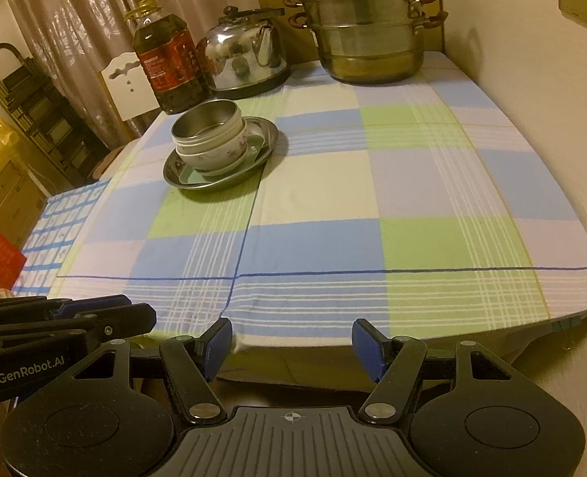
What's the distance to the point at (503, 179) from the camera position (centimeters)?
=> 34.8 cm
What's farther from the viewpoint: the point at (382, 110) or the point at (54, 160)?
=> the point at (54, 160)
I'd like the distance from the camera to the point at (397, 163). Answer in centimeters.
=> 41.4 cm
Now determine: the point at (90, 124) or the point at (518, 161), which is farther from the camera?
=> the point at (90, 124)
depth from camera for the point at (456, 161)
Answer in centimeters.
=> 39.0 cm
